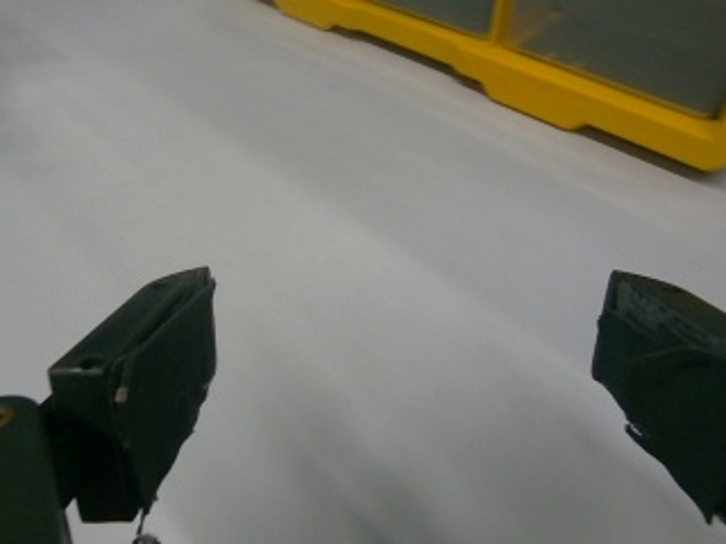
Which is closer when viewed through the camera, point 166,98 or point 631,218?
point 631,218

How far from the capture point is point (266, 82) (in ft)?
1.013

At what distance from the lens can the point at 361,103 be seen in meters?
0.290

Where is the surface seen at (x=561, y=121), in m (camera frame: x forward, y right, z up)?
(0.261, 0.105, 0.080)

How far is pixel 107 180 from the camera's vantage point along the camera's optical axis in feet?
0.818

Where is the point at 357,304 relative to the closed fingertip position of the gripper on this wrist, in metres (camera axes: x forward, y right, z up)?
(0.081, -0.009, -0.006)

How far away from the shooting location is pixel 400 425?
161 mm

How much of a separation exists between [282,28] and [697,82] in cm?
27.0

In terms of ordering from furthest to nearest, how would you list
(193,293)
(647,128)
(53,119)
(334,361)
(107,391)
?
1. (53,119)
2. (647,128)
3. (334,361)
4. (193,293)
5. (107,391)

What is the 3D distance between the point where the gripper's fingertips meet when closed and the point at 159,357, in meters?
0.055

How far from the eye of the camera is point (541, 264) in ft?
0.672

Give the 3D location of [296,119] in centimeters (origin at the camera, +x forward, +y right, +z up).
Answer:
(28.1, -3.8, 8.8)

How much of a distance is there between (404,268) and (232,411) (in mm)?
88

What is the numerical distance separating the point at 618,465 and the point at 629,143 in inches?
6.87

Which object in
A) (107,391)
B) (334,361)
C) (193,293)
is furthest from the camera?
(334,361)

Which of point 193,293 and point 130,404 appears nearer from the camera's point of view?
point 130,404

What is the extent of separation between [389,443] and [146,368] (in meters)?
0.105

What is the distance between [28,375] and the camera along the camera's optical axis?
0.176 metres

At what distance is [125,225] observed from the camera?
0.226m

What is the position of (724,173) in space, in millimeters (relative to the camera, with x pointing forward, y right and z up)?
(239, 175, 48)

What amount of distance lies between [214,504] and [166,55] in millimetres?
305

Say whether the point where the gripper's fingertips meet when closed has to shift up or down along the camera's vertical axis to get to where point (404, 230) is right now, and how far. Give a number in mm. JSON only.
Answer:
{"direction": "up", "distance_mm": 25}

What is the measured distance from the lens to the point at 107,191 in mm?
243

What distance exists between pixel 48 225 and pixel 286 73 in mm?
169

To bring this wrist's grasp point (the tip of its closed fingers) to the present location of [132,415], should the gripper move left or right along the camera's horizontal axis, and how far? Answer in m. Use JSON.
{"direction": "left", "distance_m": 0.038}

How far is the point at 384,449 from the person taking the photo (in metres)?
0.156

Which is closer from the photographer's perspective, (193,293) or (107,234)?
(193,293)
